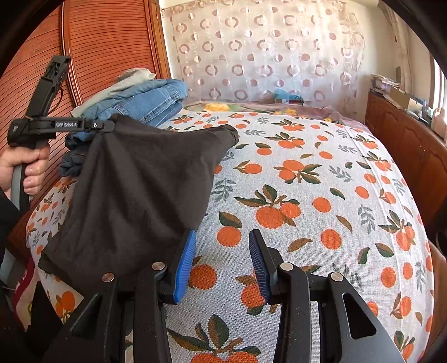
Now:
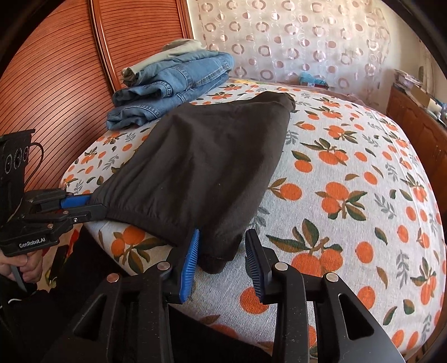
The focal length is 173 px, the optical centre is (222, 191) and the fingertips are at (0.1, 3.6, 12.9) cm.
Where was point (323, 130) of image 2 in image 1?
[272, 171]
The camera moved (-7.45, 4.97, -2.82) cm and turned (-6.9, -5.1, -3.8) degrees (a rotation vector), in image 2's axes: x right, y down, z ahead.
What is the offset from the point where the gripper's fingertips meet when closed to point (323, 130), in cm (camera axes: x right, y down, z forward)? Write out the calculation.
In image 1: (272, 171)
Lens distortion: too large to triangulate
Depth by eye ≈ 22.3 cm
Right of the camera ≈ 15.6 cm
Down from the camera ≈ -9.4 cm
From the fingertips = (right, down, depth) - fingertips = (15.6, -9.4, 22.3) - (0.1, 3.6, 12.9) = (15.5, -13.0, 9.4) cm
If I closed now, would that point be between the fingertips? no
